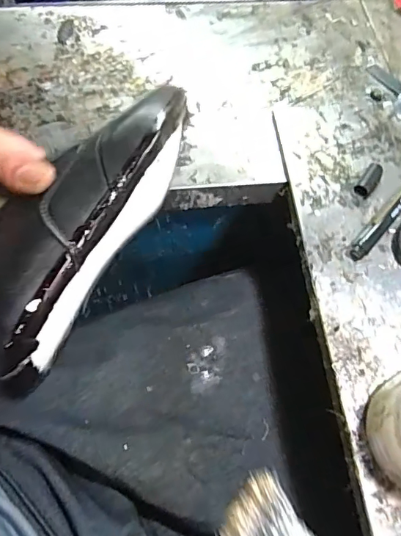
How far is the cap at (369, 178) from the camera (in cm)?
48.4
